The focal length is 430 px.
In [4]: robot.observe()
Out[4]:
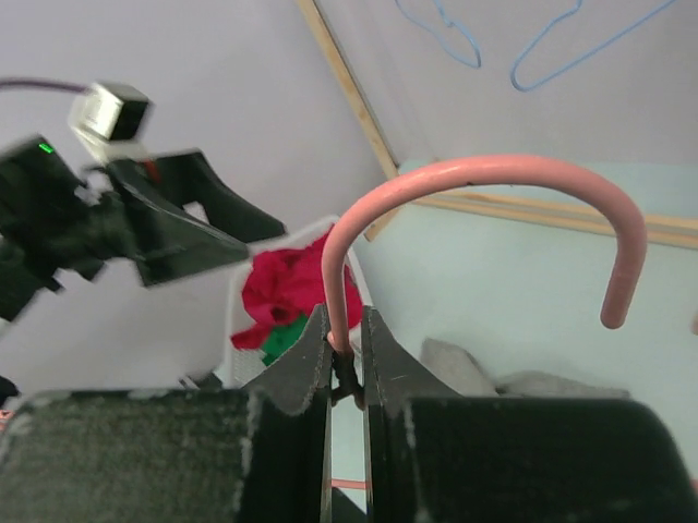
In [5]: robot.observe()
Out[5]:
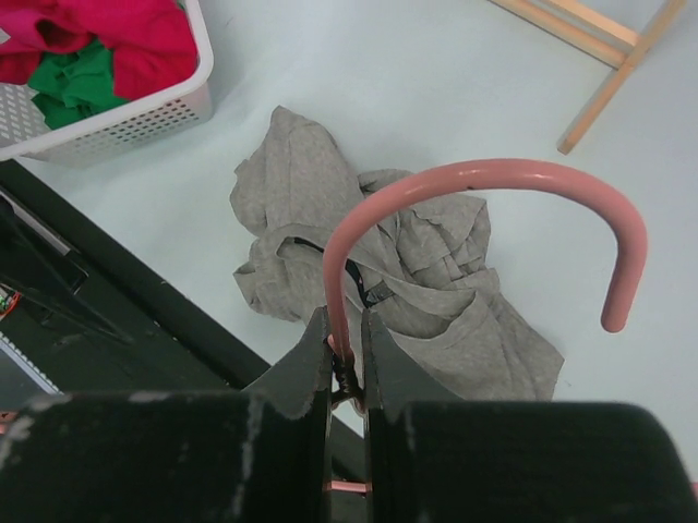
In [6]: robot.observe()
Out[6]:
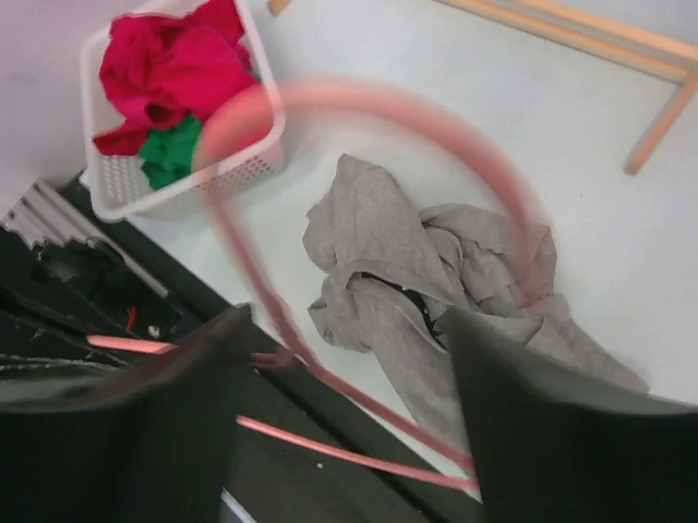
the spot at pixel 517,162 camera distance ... 50.9 centimeters
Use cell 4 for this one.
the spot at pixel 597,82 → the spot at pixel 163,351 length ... 93.7 centimeters
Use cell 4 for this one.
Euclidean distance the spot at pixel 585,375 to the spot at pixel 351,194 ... 71.6 centimeters
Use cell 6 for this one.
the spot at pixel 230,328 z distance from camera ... 12.3 centimeters
